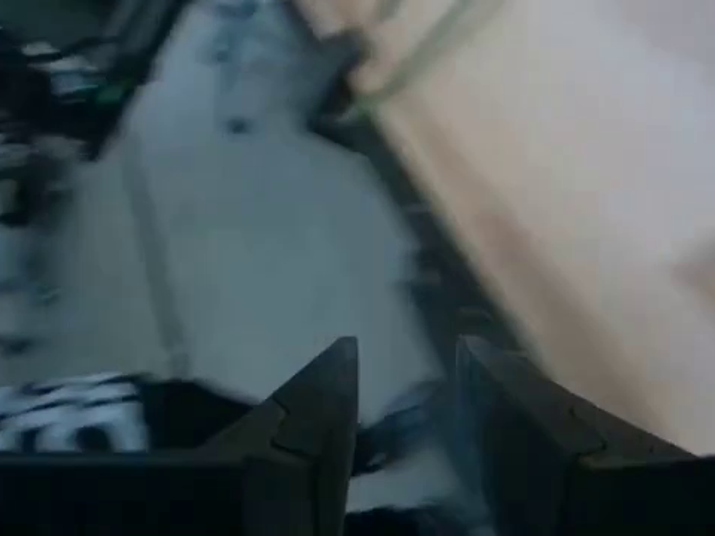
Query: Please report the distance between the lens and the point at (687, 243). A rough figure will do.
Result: 6in
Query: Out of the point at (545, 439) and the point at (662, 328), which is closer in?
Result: the point at (545, 439)
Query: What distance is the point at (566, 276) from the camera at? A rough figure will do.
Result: 7in
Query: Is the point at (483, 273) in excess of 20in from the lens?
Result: no
